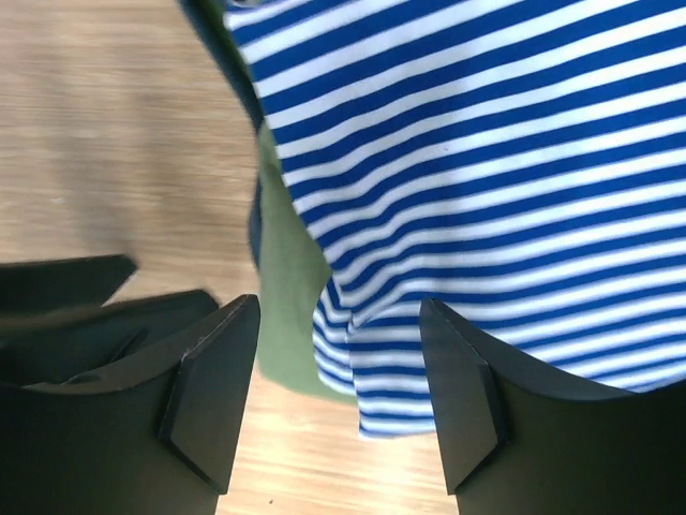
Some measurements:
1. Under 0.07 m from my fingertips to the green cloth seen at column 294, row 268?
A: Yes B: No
A
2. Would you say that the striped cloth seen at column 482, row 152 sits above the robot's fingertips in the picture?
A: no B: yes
B
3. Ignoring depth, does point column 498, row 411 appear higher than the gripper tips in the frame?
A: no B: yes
A
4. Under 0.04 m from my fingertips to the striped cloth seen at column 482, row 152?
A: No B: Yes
A
